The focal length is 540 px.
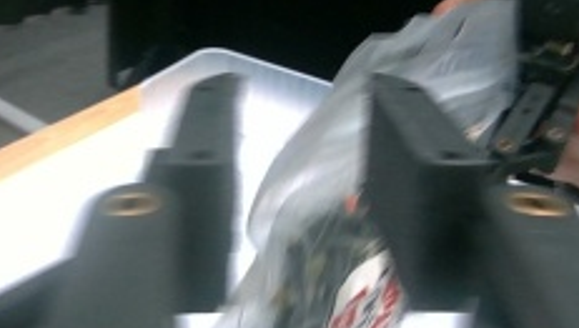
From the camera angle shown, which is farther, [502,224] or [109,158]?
[109,158]

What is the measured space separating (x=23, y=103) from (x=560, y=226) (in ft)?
6.398

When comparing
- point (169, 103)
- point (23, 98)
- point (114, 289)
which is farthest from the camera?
point (23, 98)

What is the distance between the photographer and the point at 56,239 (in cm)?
44.7

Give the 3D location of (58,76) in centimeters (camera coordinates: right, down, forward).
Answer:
(-86.6, -32.9, 198.1)

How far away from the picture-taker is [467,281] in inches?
3.48

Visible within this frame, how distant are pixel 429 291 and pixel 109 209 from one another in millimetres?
52

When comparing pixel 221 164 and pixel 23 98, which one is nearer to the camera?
pixel 221 164

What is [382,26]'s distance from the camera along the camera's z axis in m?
1.075

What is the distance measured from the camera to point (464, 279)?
0.291 feet

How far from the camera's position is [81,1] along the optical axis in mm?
2534

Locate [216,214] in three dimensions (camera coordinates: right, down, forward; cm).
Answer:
(-1.2, 0.8, 8.8)

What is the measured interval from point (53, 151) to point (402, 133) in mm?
539

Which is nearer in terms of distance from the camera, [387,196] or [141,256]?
[141,256]

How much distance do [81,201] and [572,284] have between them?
1.576ft

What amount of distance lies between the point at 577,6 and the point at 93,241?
0.235 metres

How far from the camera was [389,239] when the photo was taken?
0.326 ft

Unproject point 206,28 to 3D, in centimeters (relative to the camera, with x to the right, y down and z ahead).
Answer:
(-20.6, -33.7, 132.6)

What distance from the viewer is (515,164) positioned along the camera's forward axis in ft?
0.733

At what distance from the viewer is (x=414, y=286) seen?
9.0 cm

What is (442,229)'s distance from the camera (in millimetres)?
86

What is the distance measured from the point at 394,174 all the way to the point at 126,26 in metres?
1.555

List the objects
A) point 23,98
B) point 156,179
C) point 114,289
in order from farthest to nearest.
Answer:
point 23,98
point 156,179
point 114,289
